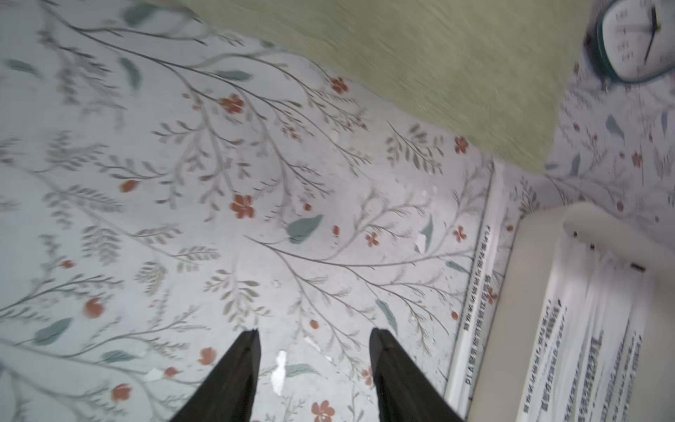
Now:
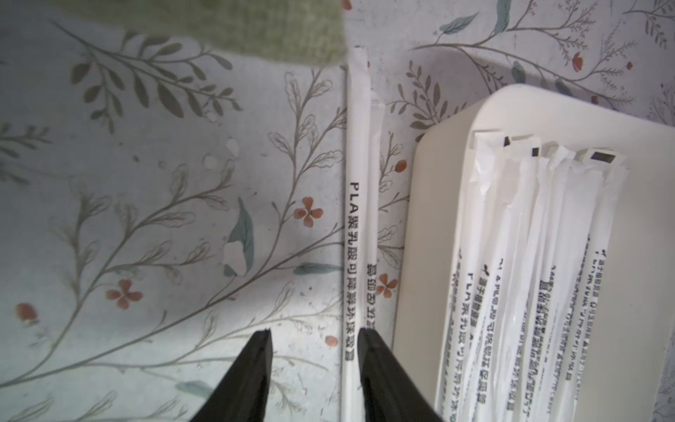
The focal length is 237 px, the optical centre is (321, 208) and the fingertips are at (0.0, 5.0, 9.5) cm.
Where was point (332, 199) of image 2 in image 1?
[472, 232]
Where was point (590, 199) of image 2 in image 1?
[628, 293]
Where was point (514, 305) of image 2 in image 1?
[572, 343]
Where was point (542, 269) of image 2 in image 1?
[593, 328]
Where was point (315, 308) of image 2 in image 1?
[451, 290]
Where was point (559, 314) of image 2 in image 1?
[605, 371]
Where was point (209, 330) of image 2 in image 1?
[399, 276]
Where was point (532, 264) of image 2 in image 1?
[586, 321]
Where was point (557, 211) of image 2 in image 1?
[605, 290]
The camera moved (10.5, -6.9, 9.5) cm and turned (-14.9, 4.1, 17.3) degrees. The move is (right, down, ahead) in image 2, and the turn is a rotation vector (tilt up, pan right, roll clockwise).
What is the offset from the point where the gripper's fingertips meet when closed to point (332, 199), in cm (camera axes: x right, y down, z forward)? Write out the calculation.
Same point in image 1: (472, 232)
Lens distortion: small
Without the rotation = (472, 232) rotated by (14.9, -4.1, -17.3) degrees = (445, 128)
Disparity in x = 445 - 332 = 113 px
Pixels from centre = 445 - 321 = 124 px
Depth = (focal length · move right - pixels from centre · move ahead) / disparity = (237 · 10.5 - 124 · 9.5) / 113 = (2488.5 - 1178) / 113 = 1310.5 / 113 = 11.6 cm
Right of the camera = (x - centre x) · depth / focal length = (332 - 321) · 11.6 / 237 = 0.5 cm
Down from the camera = (y - centre y) · depth / focal length = (199 - 208) · 11.6 / 237 = -0.4 cm
From the fingertips = (right, down, depth) - fingertips = (0.5, -0.4, 11.6) - (0.0, 5.0, 9.5) = (0.5, -5.4, 2.1) cm
Between the fingers? no
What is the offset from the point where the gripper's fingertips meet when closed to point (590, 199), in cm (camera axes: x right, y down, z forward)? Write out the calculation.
Same point in image 1: (628, 293)
Lens distortion: small, but non-square pixels can throw off triangulation
Depth ≈ 15.2 cm
Right of the camera = (x - centre x) · depth / focal length = (590 - 321) · 15.2 / 237 = 17.3 cm
Down from the camera = (y - centre y) · depth / focal length = (199 - 208) · 15.2 / 237 = -0.6 cm
From the fingertips = (right, down, depth) - fingertips = (17.3, -0.6, 15.2) - (0.0, 5.0, 9.5) = (17.3, -5.6, 5.7) cm
Between the fingers? no
